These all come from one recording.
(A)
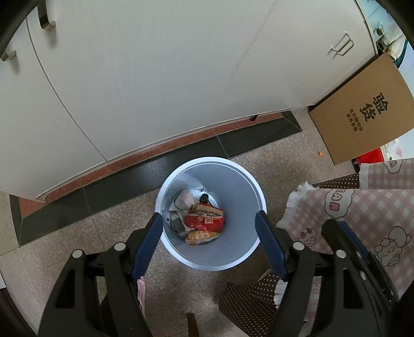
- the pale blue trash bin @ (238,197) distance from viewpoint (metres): 0.430
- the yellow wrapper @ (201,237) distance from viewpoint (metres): 0.473
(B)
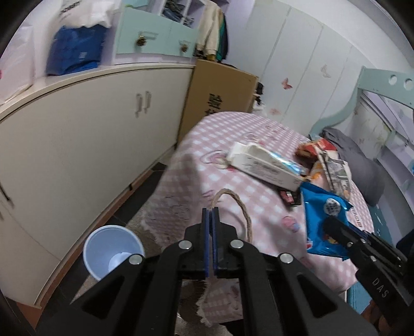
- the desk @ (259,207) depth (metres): 0.197
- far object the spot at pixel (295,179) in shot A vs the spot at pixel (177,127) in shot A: spot at pixel (295,179) in shot A
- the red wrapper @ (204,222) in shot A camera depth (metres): 0.484
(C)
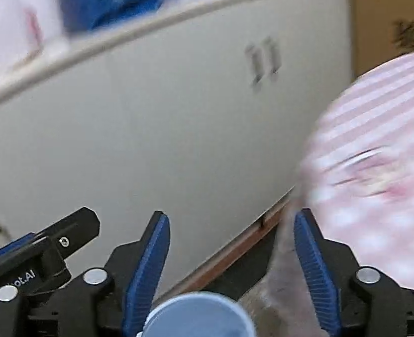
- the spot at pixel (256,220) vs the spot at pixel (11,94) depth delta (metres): 0.573
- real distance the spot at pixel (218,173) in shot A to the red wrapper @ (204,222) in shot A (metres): 0.178
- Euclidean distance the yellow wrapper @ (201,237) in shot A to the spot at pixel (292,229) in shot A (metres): 0.273
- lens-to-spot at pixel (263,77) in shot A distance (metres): 0.395
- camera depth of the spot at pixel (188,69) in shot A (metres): 0.269
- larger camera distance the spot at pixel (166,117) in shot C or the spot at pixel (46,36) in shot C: spot at pixel (46,36) in shot C
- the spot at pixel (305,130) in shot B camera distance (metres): 1.552
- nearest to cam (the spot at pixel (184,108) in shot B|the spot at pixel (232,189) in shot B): spot at pixel (232,189) in shot B
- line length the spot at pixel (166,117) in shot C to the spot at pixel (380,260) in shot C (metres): 0.575
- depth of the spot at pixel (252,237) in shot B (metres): 0.160
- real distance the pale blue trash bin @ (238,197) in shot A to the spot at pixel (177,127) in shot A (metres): 0.288
